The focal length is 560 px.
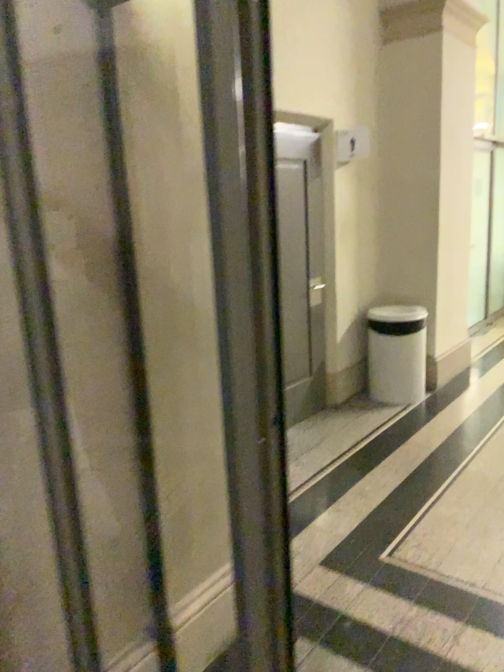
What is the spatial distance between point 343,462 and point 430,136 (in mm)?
2582

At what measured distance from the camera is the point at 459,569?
2.43m

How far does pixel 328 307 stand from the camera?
424 centimetres

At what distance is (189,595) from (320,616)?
586 millimetres

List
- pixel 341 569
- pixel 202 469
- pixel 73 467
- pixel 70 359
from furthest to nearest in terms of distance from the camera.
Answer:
1. pixel 341 569
2. pixel 202 469
3. pixel 70 359
4. pixel 73 467

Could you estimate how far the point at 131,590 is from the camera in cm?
173

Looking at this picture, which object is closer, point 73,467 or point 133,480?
point 73,467

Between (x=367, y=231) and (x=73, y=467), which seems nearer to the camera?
(x=73, y=467)

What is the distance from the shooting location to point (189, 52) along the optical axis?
1.70 meters

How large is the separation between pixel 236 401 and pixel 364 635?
1.41 meters

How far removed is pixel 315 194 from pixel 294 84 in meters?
0.75

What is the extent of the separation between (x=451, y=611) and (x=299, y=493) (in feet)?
3.64

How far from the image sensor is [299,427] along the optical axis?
4.15m

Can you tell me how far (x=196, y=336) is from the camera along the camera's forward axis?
180 cm

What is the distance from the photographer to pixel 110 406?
1.59 meters

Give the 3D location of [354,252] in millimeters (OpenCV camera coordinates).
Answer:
(839, -621, 4516)

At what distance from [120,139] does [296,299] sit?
261 cm

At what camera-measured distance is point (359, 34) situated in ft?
13.9

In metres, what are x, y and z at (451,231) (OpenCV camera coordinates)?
(1.76, -0.86, 4.89)

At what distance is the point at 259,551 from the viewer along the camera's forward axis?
51.4 inches

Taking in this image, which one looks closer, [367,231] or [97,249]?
[97,249]

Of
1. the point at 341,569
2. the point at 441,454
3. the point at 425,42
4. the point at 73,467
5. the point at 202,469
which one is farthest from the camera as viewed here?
the point at 425,42

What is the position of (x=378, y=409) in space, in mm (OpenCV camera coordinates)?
(1010, 643, 4426)
